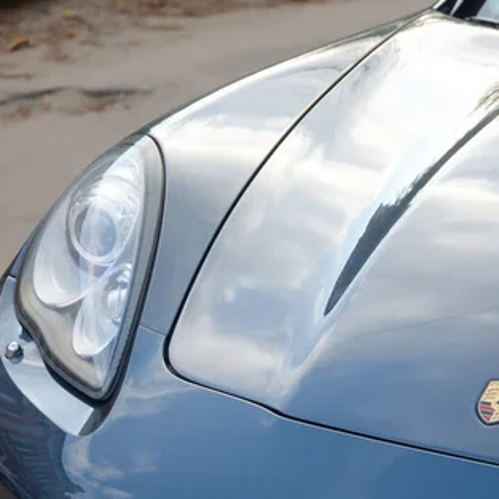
- sensor-to-headlight housing at <94, 263> distance: 9.3 feet.
